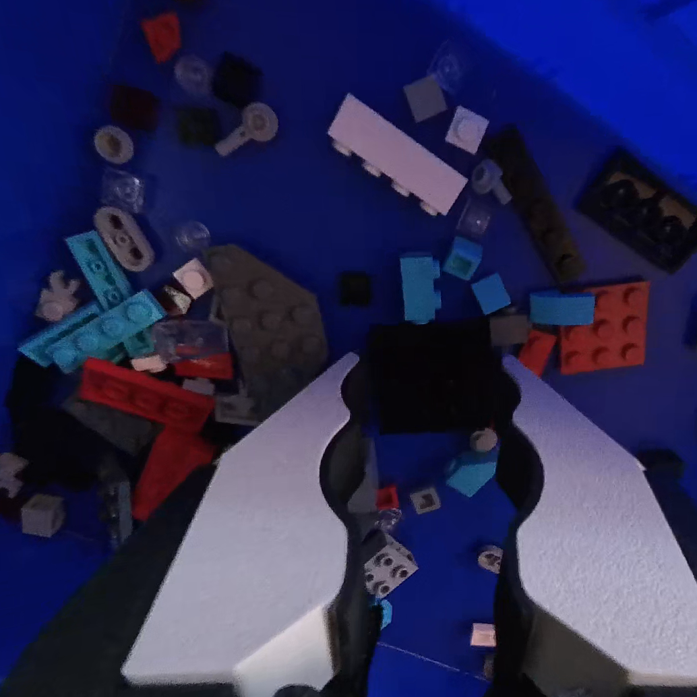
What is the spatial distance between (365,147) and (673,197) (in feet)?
0.25

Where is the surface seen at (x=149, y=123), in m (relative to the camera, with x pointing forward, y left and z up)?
(0.140, 0.043, 0.050)

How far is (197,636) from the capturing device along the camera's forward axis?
6.7 cm

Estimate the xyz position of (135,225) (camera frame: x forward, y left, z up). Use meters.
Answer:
(0.149, 0.050, 0.029)

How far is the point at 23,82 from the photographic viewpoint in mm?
119

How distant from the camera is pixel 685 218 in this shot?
130mm

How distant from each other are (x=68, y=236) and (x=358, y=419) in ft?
0.28

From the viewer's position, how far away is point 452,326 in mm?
146

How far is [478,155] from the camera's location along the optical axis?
0.14 m

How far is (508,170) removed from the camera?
0.437ft

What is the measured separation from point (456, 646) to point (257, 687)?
0.16 meters

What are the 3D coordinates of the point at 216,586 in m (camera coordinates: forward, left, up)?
(0.074, 0.017, -0.032)

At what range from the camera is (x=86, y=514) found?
186 mm

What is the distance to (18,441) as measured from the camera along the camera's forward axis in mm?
175

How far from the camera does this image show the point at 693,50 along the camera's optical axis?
0.08 m
